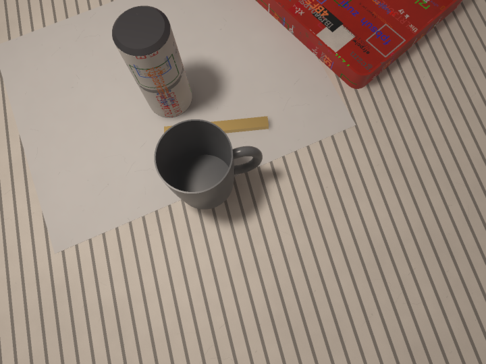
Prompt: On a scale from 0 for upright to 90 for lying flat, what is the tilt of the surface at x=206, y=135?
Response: 2°.

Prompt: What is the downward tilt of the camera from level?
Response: 74°.

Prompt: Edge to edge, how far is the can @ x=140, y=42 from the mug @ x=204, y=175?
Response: 2.0 inches.

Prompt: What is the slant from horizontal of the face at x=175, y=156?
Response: 87°.

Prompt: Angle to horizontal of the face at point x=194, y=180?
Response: 0°.

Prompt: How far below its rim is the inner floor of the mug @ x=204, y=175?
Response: 3.3 inches.

